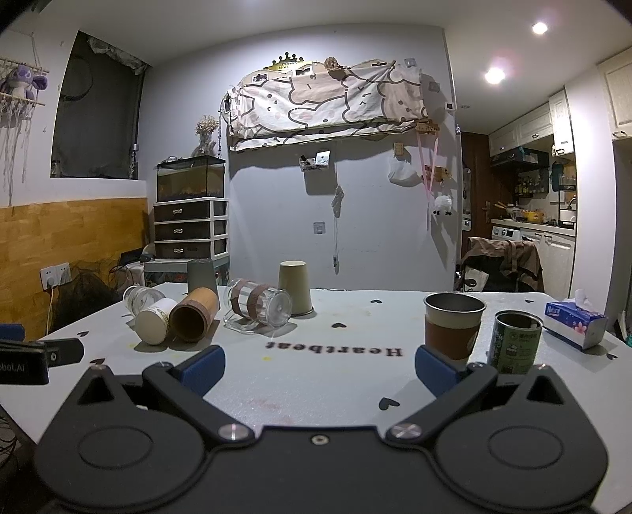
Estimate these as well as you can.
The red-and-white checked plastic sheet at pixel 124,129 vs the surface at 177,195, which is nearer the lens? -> Can't see any red-and-white checked plastic sheet.
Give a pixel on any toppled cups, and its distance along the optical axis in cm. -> 194,318, 49.4 centimeters
